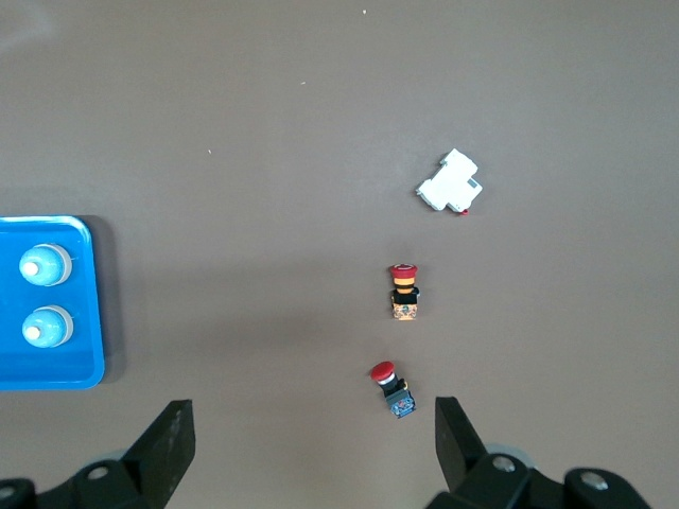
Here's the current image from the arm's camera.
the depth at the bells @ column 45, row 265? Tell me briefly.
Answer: Around 58.7cm.
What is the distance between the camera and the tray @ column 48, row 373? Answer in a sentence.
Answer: It's 64.1cm away.
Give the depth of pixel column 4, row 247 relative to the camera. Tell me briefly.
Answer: Depth: 62.2cm.
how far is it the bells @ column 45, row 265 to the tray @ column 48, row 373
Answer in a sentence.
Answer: It's about 18.3cm.
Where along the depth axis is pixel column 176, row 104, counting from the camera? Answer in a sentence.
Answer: Its depth is about 59.2cm.
